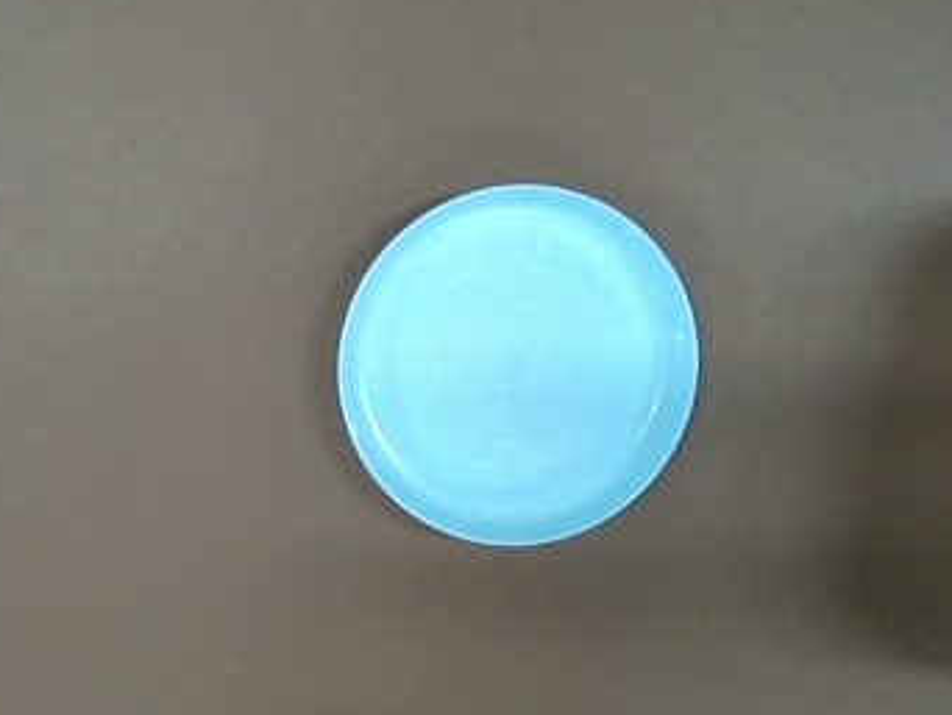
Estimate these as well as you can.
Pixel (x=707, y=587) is 0.0 centimetres above the table.
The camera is 57.4 centimetres above the table.
